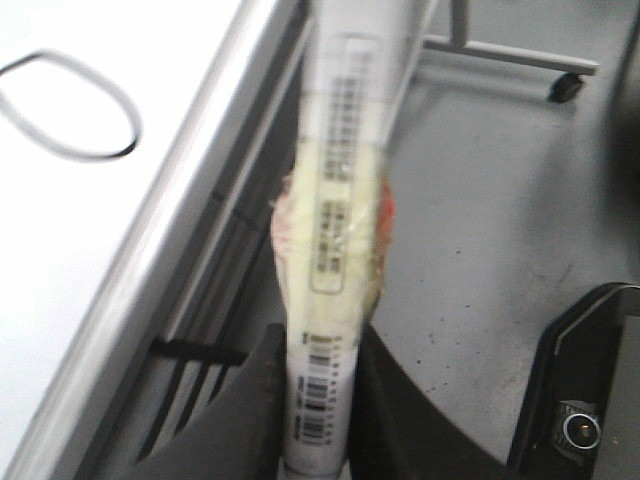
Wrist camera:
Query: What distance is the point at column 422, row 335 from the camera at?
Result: around 99.4 centimetres
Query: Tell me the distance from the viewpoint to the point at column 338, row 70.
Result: around 8.4 centimetres
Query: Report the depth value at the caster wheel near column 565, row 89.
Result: around 107.0 centimetres
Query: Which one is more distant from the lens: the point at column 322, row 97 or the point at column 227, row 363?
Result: the point at column 227, row 363
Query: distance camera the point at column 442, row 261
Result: around 103.3 centimetres
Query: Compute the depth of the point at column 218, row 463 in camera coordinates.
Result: around 6.3 centimetres
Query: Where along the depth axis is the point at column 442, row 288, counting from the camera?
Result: around 101.5 centimetres
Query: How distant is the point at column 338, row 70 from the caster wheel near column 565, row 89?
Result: around 114.6 centimetres
